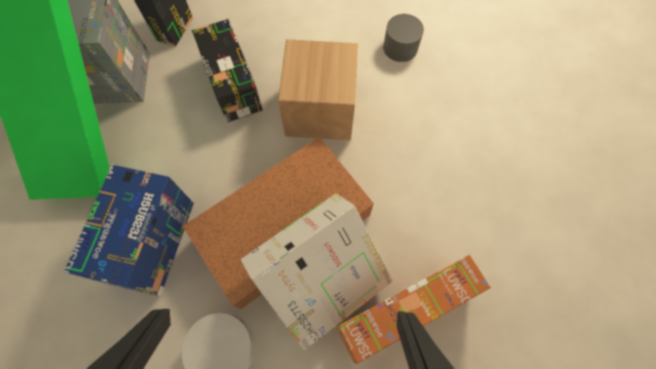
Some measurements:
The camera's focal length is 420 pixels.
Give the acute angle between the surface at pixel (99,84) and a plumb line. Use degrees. 0
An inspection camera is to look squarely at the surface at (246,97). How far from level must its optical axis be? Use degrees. 0
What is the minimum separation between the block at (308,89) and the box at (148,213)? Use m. 0.102
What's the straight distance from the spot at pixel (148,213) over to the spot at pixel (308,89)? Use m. 0.154
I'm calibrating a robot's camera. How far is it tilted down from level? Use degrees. 69
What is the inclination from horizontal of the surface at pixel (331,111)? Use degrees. 90
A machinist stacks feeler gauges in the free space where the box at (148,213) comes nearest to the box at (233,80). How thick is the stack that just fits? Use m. 0.083
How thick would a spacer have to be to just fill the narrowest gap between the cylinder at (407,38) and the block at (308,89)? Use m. 0.049
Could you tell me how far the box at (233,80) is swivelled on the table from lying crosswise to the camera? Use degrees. 68
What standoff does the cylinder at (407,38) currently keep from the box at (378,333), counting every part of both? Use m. 0.208
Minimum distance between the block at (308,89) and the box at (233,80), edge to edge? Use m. 0.024
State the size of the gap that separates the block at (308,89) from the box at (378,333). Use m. 0.141
